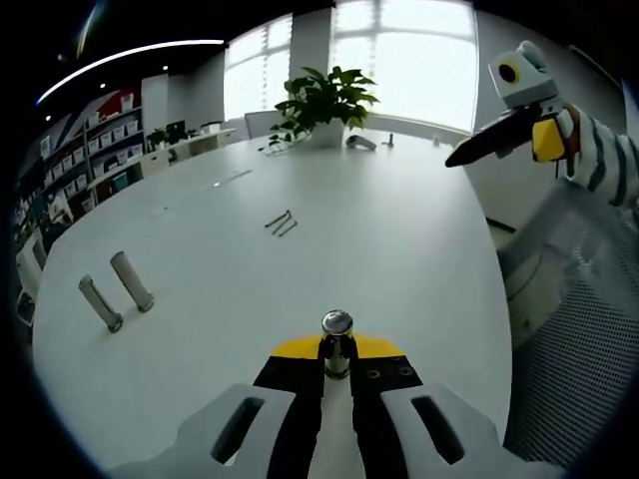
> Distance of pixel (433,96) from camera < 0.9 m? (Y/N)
N.
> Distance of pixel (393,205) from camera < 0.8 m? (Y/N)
Y.
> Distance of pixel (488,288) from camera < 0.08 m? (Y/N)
N.
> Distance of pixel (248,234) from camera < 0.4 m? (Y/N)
Y.
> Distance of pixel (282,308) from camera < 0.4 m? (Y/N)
Y.
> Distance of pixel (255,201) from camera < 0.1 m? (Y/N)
N.
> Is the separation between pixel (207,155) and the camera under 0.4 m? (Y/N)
N.
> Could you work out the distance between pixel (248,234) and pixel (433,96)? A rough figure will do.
The straight-line distance between pixel (248,234) and pixel (433,96) is 2.47 m.
